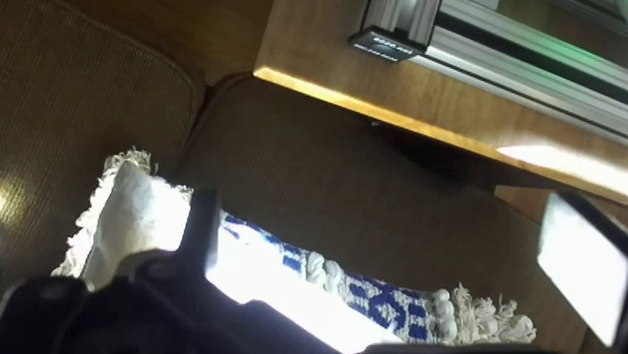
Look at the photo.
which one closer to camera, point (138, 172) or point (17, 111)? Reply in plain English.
Point (138, 172) sits closer.
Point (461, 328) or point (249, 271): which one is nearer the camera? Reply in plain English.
Point (249, 271) is closest.
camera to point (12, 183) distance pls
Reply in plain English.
Looks like 53.4 cm.
